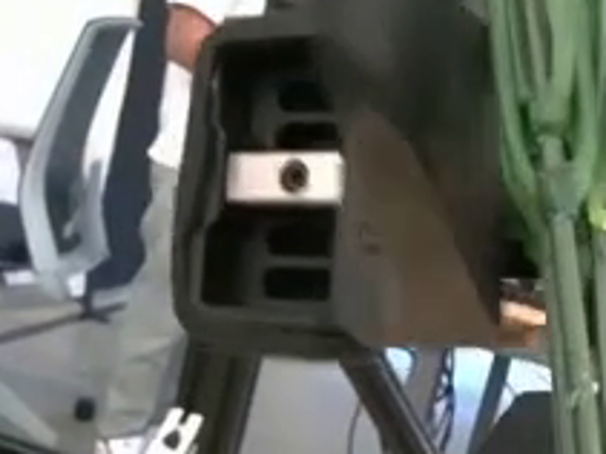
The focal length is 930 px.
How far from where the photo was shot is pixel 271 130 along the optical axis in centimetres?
18.8

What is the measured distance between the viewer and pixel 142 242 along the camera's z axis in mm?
2823

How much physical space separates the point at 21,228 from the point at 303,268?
232.6 centimetres

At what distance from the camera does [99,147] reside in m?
2.51

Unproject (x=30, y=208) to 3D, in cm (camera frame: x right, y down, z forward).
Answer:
(-59.7, -3.7, 228.4)

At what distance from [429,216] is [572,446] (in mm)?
38

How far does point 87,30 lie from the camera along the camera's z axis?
7.342 feet

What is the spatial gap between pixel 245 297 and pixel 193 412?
1.254ft

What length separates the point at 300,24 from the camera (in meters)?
0.18

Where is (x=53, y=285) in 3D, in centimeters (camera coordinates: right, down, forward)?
(-60.2, 15.2, 249.5)

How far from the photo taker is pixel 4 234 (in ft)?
7.94

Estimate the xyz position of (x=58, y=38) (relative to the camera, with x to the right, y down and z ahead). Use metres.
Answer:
(-0.709, -0.562, 3.056)

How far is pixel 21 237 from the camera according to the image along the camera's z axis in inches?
95.50

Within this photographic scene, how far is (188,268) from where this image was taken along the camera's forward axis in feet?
0.60

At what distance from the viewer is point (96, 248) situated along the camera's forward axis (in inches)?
102.98
